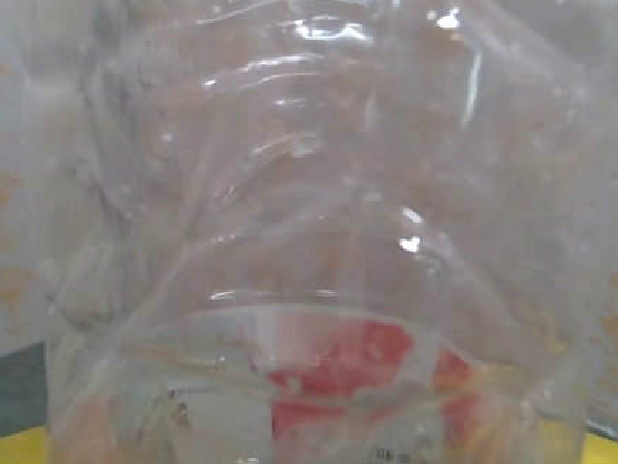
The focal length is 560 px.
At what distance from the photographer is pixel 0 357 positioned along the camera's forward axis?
67.2cm

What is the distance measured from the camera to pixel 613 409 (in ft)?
0.97

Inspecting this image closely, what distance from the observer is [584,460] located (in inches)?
2.97

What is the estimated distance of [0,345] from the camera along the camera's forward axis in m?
0.67

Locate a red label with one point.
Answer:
[366,373]

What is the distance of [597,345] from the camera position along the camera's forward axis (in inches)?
11.51
